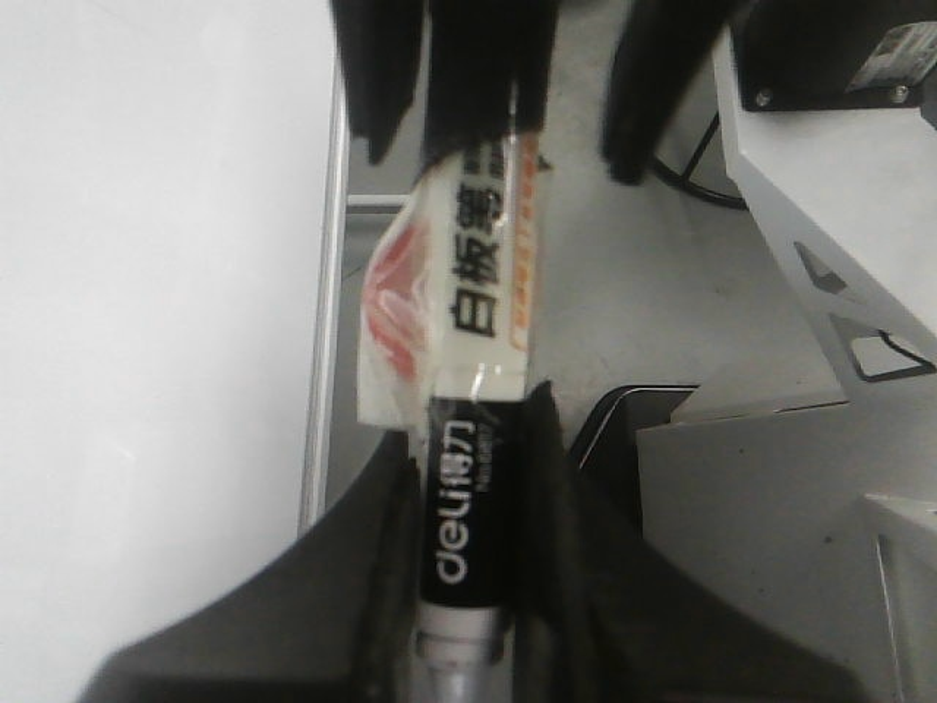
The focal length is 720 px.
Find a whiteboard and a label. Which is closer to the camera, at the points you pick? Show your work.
Whiteboard: at (164, 125), depth ~ 36.1 cm
Label: at (473, 435), depth ~ 10.2 cm
Depths: 10.2 < 36.1
Closer: label
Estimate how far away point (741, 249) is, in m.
1.223
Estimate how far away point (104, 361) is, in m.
0.314
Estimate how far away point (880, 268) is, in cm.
38.7
